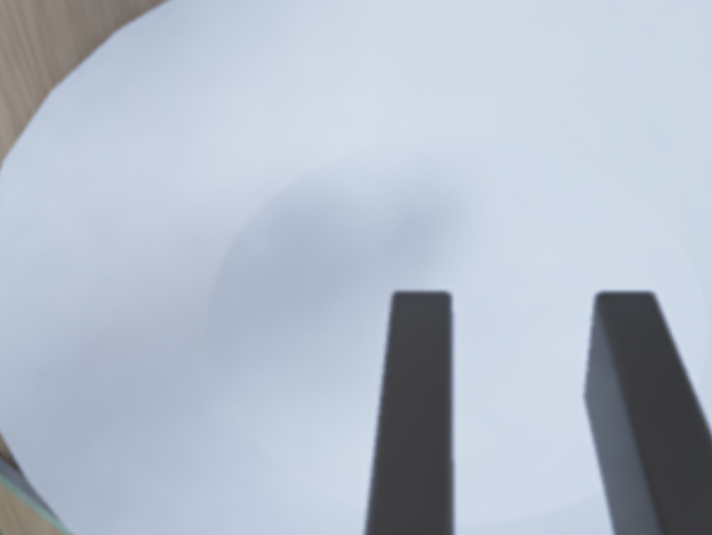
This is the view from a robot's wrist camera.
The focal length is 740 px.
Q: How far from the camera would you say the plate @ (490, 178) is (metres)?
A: 0.173 m
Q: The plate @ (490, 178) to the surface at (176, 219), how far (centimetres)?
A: 7.6 cm
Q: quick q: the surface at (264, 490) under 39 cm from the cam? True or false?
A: true
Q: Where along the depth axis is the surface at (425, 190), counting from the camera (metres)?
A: 0.178 m
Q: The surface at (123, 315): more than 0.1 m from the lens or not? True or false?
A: true
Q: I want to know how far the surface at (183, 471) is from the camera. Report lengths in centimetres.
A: 23.3 cm
